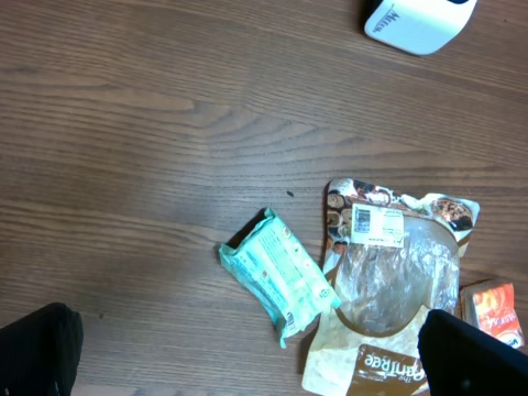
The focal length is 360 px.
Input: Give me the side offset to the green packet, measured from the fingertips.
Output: right 2.3 centimeters
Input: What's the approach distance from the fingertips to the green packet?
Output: 20.7 centimeters
